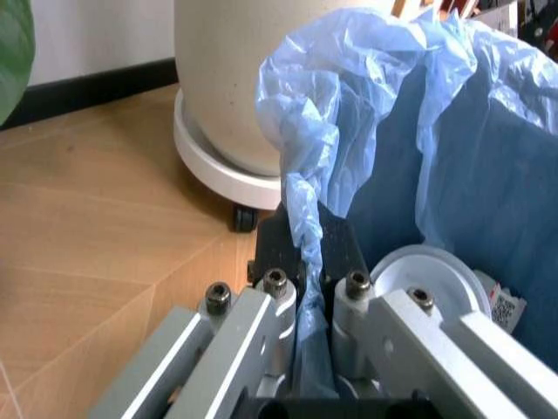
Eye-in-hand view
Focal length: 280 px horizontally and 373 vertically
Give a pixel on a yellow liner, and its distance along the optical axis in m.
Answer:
This photo doesn't show any yellow liner.
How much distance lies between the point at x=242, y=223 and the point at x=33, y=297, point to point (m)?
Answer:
about 0.36m
